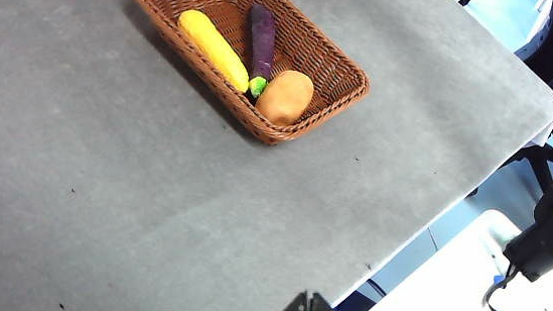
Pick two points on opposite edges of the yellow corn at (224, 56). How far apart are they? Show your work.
Actual span ≈ 12.5 cm
Opposite edges: (184, 12), (248, 82)
Span in pixels = √((248 − 184)² + (82 − 12)²) = 95 px
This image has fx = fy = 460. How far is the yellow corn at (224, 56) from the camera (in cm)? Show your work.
Depth = focal length × actual span / span in pixels = 460 × 12.5 / 95 = 60.5 cm
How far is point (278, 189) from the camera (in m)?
0.55
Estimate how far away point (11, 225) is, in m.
0.43
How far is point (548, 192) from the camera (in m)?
0.57
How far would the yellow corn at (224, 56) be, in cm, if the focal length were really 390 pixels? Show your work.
Depth = focal length × actual span / span in pixels = 390 × 12.5 / 95 = 51.3 cm
